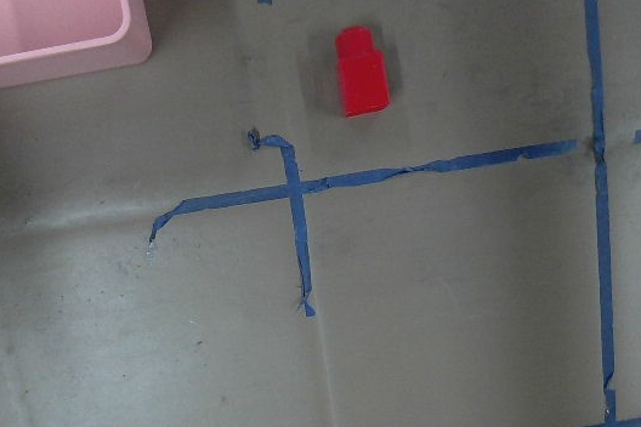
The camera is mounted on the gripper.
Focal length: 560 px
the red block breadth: 3.3 cm
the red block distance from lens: 39.0 cm
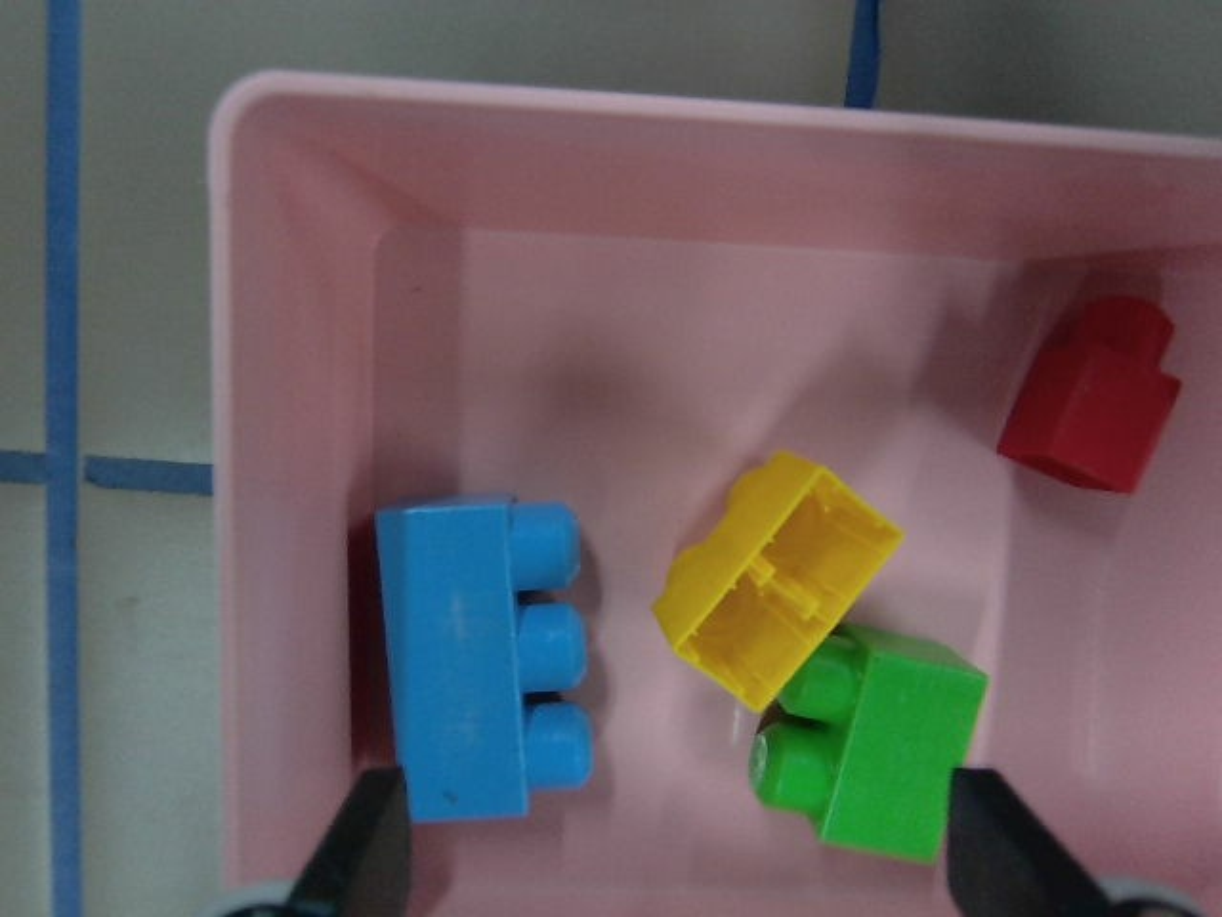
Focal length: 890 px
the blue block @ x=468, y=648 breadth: 5.9 cm
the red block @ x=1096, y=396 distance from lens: 27.6 cm
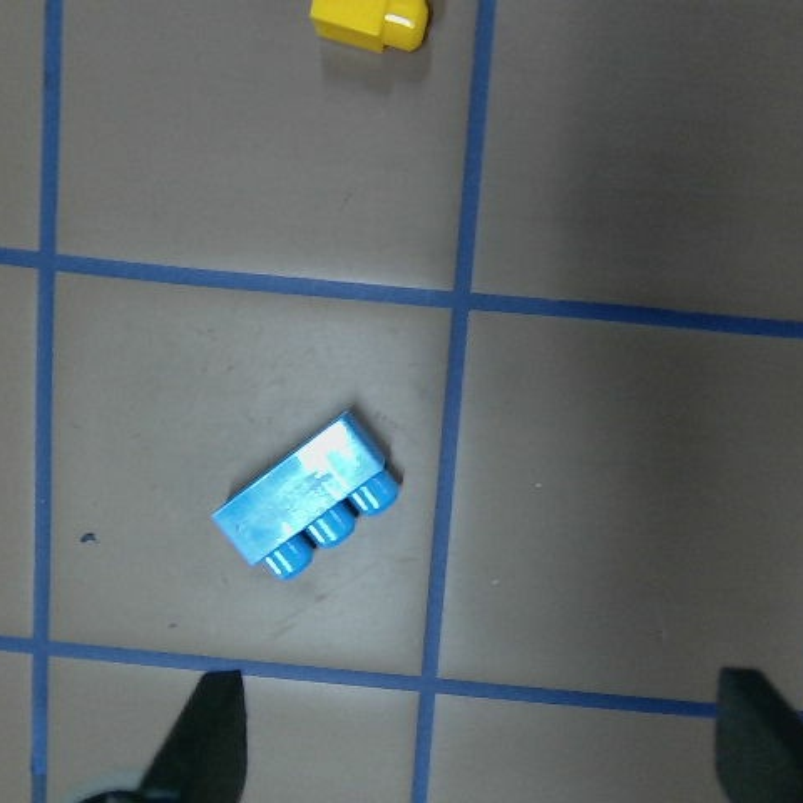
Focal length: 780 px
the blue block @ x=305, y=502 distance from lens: 43.3 cm
